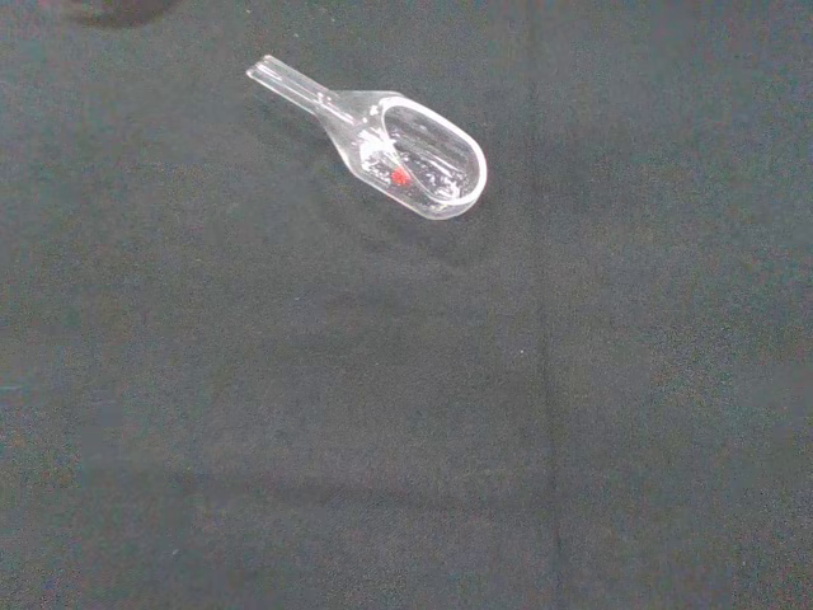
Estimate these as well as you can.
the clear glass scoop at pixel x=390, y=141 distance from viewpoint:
297mm
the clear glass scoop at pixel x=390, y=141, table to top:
28mm
